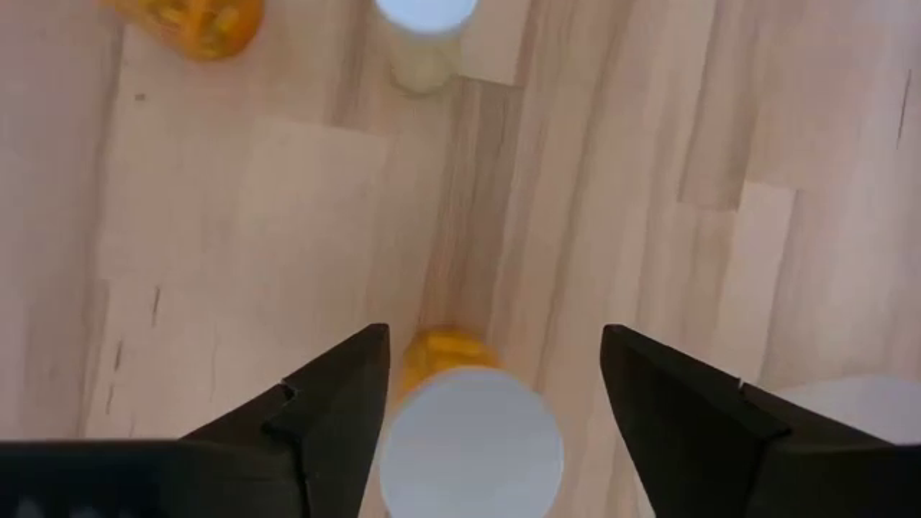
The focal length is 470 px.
Which way must the camera pan, right or left, for the bottle at (209, 28) to arrive at the middle of the frame? Answer: left
If this photo were turned upside down, which would then appear higher in it: the white cap at (471, 458) or the bottle at (209, 28)? Answer: the white cap
Turning the picture a quarter turn counterclockwise, is the bottle at (209, 28) then below or above the white cap at (471, 458)? Answer: below
If the photo is revealed on screen with a downward wipe, which of the white cap at (471, 458) or the bottle at (209, 28) shows up first? Answer: the bottle
